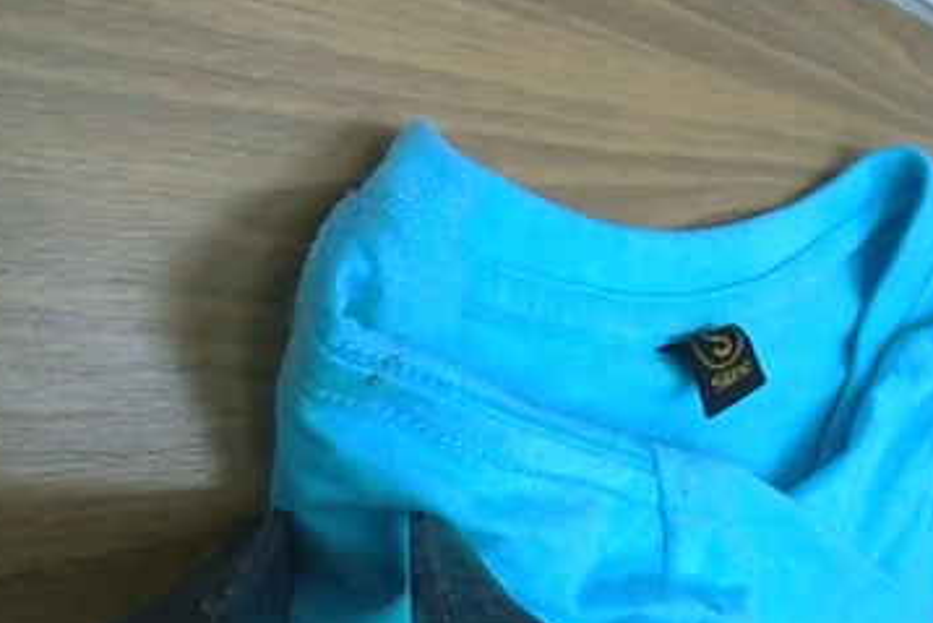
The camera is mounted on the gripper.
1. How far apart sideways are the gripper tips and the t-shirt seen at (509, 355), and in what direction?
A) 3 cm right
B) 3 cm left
A) 3 cm right
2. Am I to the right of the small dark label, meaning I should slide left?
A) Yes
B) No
B) No
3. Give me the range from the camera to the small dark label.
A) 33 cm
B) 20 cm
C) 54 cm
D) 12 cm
B) 20 cm
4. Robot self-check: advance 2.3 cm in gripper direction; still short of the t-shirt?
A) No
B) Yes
B) Yes
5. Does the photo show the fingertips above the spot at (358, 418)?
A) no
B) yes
A) no
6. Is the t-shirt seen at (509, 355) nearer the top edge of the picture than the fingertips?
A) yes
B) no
A) yes
